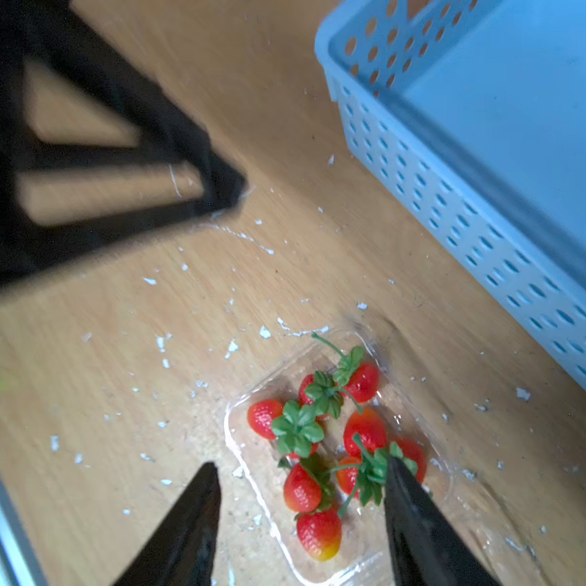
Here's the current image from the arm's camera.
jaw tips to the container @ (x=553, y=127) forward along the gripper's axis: 175mm.
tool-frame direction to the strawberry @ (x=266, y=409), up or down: Down.
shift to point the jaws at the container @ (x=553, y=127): 171mm to the right, 82mm up.
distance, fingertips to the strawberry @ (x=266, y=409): 111mm.
